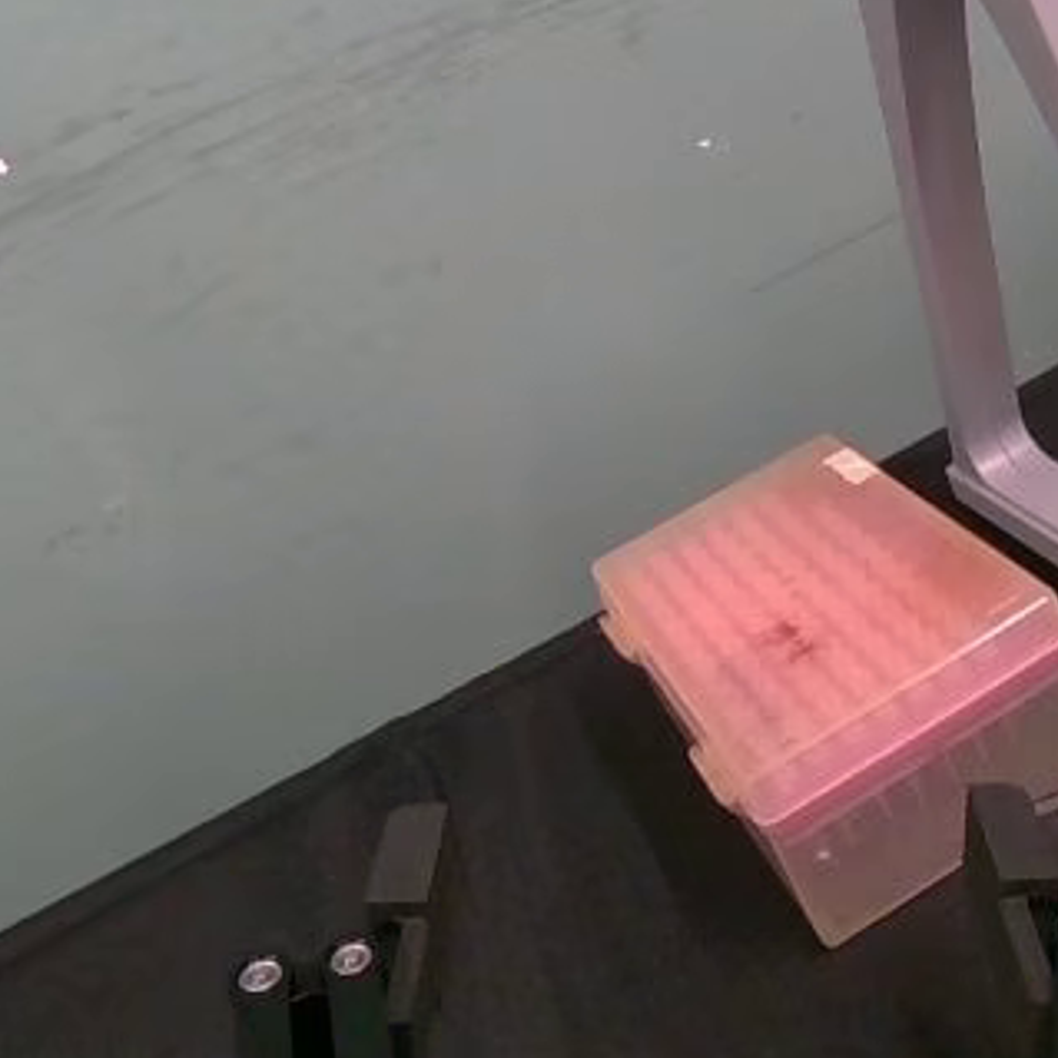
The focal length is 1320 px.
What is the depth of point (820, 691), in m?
0.270
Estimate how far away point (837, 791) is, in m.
0.254
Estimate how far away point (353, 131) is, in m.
0.646
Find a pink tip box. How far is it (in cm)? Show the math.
Pixel: (857, 661)
Edges: (697, 766), (1011, 561)
Span in pixels = sqrt((1011 - 697)^2 + (766 - 561)^2) = 375 px
Actual span: about 7.8 cm
Distance from the camera = focal length * actual span / span in pixels = 1320 * 7.8 / 375 = 27.5 cm
